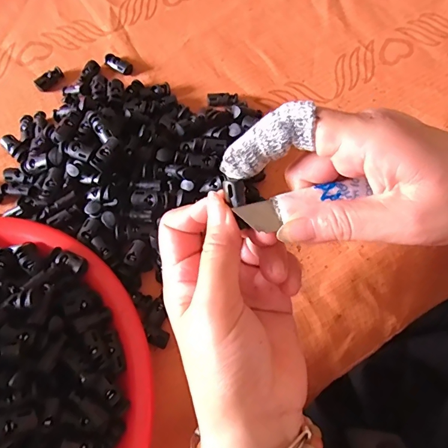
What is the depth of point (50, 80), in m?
0.358
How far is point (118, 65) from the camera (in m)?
0.364
